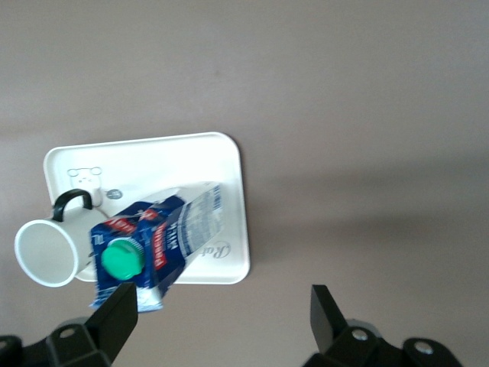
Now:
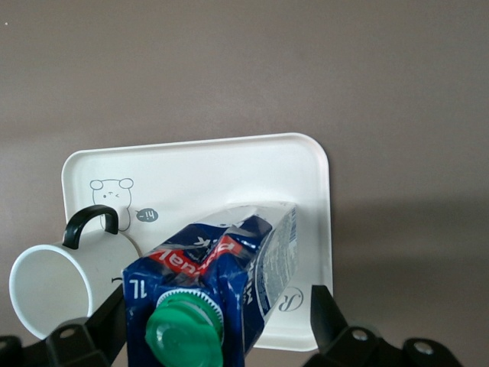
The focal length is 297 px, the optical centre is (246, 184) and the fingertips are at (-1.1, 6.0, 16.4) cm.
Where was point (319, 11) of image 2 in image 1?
[230, 40]
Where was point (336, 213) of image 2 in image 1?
[247, 188]
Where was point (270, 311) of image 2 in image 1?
[193, 254]
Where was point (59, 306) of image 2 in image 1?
[54, 262]
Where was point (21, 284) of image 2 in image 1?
[24, 249]
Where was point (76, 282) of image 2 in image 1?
[64, 245]
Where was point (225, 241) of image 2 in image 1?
[147, 212]
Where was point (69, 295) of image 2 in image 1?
[60, 254]
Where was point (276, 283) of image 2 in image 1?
[199, 237]
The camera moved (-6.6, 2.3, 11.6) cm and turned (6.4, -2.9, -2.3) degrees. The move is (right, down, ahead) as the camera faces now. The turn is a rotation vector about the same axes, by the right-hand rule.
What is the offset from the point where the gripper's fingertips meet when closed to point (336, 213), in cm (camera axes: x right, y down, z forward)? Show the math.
Match in image 1: (247, 188)
Lens distortion: small
Without the rotation = (247, 188) rotated by (-6.4, 2.9, 2.3) degrees = (261, 222)
Parallax in x = 261 - 336 = -75 px
Pixels from centre = 261 - 246 = 15 px
Depth = (focal length * move right - pixels from centre * move ahead) / parallax = (297 * (-6.6) - 15 * 11.6) / (-75) = (-1960.2 - 174) / (-75) = -2134.2 / (-75) = 28.5 cm
Right of the camera = (x - centre x) * depth / focal length = (336 - 246) * 28.5 / 297 = 8.6 cm
Down from the camera = (y - centre y) * depth / focal length = (213 - 184) * 28.5 / 297 = 2.8 cm
From the fingertips = (right, down, depth) - fingertips = (8.6, 2.8, 28.5) - (-1.1, 6.0, 16.4) = (9.7, -3.2, 12.1) cm
Between the fingers? no
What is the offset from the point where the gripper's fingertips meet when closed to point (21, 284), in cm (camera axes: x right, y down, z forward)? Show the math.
Match in image 1: (24, 249)
Lens distortion: small, but the parallax is too slight for a reliable depth
Depth by eye ~ 29.1 cm
Right of the camera ~ -22.4 cm
Down from the camera ~ 9.9 cm
From the fingertips = (right, down, depth) - fingertips = (-22.4, 9.9, 29.1) - (-1.1, 6.0, 16.4) = (-21.3, 3.9, 12.7) cm
Between the fingers? no
